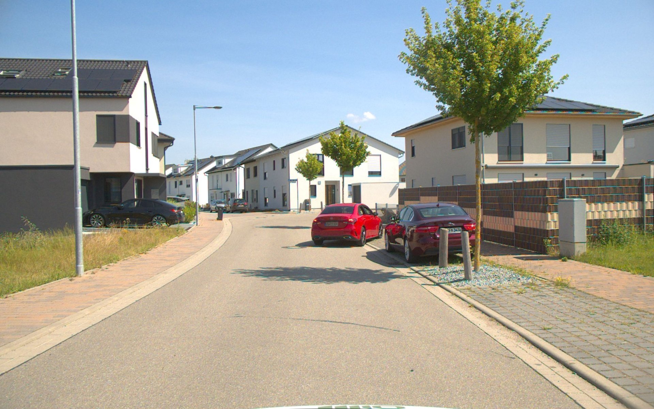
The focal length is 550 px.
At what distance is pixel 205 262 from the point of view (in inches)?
551

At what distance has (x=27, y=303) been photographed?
8.15 meters

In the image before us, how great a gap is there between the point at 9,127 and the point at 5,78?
331cm

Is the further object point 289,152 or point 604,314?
point 289,152

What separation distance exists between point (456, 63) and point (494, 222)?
27.9 feet

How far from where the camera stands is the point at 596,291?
8644 mm

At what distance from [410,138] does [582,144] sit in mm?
11564

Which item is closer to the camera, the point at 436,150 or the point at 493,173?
the point at 493,173

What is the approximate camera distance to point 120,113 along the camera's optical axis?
28.0 meters

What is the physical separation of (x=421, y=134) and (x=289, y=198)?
2194 centimetres

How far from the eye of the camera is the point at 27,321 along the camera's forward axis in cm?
694

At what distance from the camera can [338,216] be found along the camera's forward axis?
1845 cm

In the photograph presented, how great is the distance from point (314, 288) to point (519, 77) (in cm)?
536

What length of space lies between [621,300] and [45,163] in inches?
1063

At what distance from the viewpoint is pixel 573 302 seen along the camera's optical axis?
793 centimetres

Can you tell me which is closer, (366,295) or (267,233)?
(366,295)

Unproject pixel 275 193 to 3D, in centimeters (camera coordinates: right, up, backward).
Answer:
(-634, 87, -6175)

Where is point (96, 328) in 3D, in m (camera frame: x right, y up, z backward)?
(-2.87, -1.47, -6.69)

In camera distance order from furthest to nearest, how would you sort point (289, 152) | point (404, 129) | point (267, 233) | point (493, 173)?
point (289, 152)
point (404, 129)
point (493, 173)
point (267, 233)

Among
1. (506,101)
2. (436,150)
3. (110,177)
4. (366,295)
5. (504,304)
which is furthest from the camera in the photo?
(436,150)

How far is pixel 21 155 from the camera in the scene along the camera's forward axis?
27.3m

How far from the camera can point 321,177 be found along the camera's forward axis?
5775 centimetres

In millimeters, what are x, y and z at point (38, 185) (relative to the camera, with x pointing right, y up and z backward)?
(-13437, 691, -25128)
